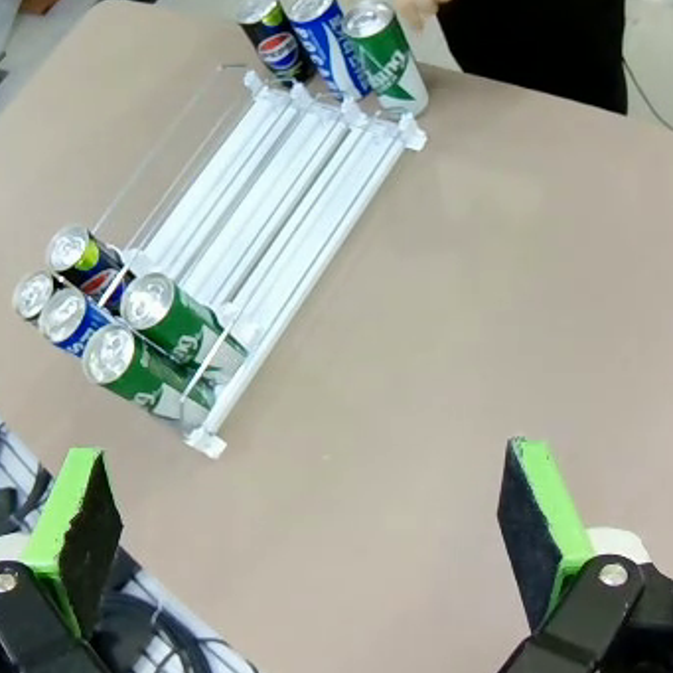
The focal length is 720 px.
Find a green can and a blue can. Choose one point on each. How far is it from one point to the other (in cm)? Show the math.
Green can: pixel (156, 308), depth ≈ 56.1 cm
Blue can: pixel (314, 12), depth ≈ 69.7 cm
Difference in the image plane ≈ 30.7 cm
Depth difference = 69.7 - 56.1 = 13.6 cm
Total distance = √(difference in the image plane² + depth difference²) = √(30.7² + 13.6²) = 33.6 cm
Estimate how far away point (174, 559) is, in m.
0.594
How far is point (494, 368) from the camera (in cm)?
57.9
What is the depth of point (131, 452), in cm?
67.2
